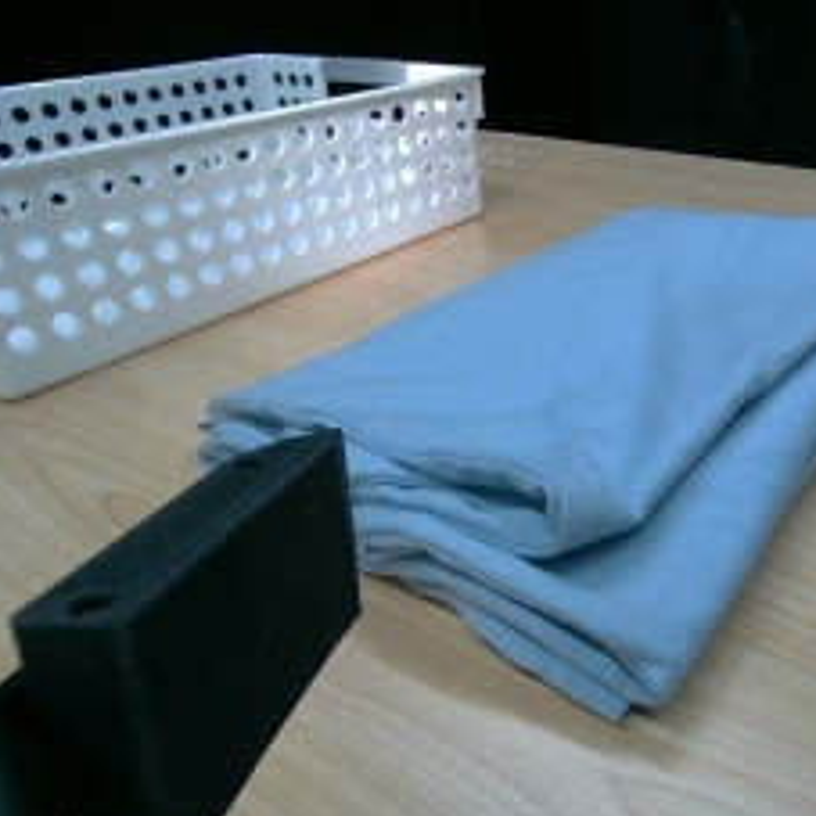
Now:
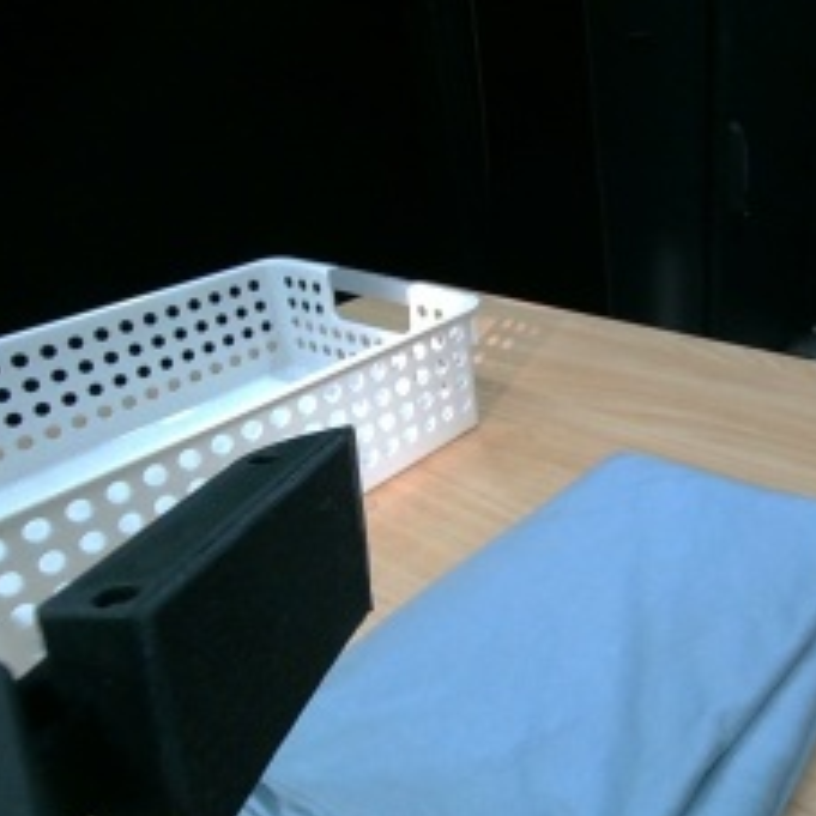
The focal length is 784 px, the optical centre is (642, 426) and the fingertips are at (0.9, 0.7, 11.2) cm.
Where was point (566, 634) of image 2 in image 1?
[590, 319]
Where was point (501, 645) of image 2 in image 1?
[522, 328]
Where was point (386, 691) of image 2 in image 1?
[402, 359]
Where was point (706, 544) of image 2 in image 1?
[733, 255]
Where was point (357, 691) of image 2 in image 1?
[370, 358]
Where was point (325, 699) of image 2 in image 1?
[333, 361]
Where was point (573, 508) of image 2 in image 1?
[593, 240]
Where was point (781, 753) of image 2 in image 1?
out of view
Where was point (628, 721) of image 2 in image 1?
[660, 371]
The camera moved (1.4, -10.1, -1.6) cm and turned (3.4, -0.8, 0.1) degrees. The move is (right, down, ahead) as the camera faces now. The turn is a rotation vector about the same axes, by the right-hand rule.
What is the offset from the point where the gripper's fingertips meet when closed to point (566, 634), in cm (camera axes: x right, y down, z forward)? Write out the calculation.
In image 1: (590, 319)
Lens distortion: small
Without the rotation = (590, 319) rotated by (-3.4, 0.8, -0.1) degrees = (601, 366)
Shift in y = 366 - 634 = -268 px
Pixels from centre = 366 - 426 = -60 px
Depth = (focal length * move down - pixels from centre * move ahead) / shift = (784 * (-10.1) - (-60) * (-1.6)) / (-268) = (-7918.4 - 96) / (-268) = -8014.4 / (-268) = 29.9 cm
Right of the camera = (x - centre x) * depth / focal length = (566 - 642) * 29.9 / 784 = -2.9 cm
Down from the camera = (y - centre y) * depth / focal length = (634 - 426) * 29.9 / 784 = 7.9 cm
From the fingertips = (right, down, depth) - fingertips = (-2.9, 7.9, 29.9) - (0.9, 0.7, 11.2) = (-3.8, 7.2, 18.7) cm
Would closing now pinch that exact spot? no
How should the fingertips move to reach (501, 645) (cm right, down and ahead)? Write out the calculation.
In image 1: (522, 328)
Lens distortion: small
Without the rotation = (522, 328) rotated by (-3.4, 0.8, -0.1) degrees = (534, 375)
Shift in y = 375 - 645 = -270 px
Pixels from centre = 375 - 426 = -51 px
Depth = (focal length * move down - pixels from centre * move ahead) / shift = (784 * (-10.1) - (-51) * (-1.6)) / (-270) = (-7918.4 - 81.6) / (-270) = -8000 / (-270) = 29.6 cm
Right of the camera = (x - centre x) * depth / focal length = (501 - 642) * 29.6 / 784 = -5.3 cm
Down from the camera = (y - centre y) * depth / focal length = (645 - 426) * 29.6 / 784 = 8.3 cm
From the fingertips = (right, down, depth) - fingertips = (-5.3, 8.3, 29.6) - (0.9, 0.7, 11.2) = (-6.2, 7.6, 18.4) cm
Would closing now pinch that exact spot? no
